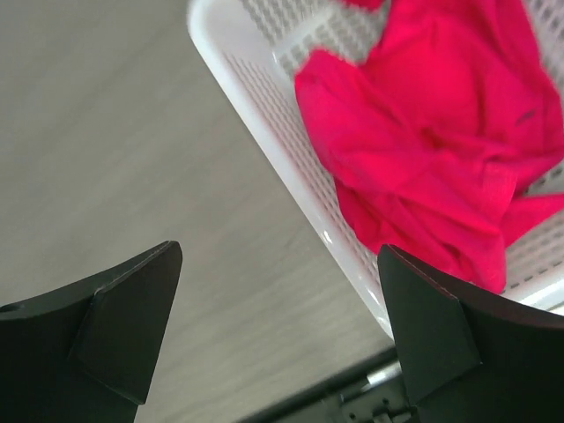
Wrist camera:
**Question:** For this image, determine the depth of the spot at (165, 100). Measure in centimetres. Tell me briefly.
**Answer:** I'd say 42 cm.

**Question:** What's the camera depth reading for the spot at (193, 301), in centimetres? Tell me briefly.
**Answer:** The depth is 42 cm.

**Question:** depth from camera for the spot at (455, 385)
Measure in centimetres. Tell me briefly.
**Answer:** I'd estimate 8 cm.

**Question:** Is the spot at (394, 95) nearer to the point the photo was taken from than the spot at (55, 271)? (yes/no)
**Answer:** Yes

**Question:** Need to know how much deeper the spot at (251, 145) is than the spot at (322, 74). Measure in centimetres. Tell me briefly.
**Answer:** 9 cm, approximately.

**Question:** Measure how far the spot at (55, 271) and the spot at (394, 95) are from each other. Measure in centimetres. Tell me briefly.
**Answer:** Roughly 49 cm.

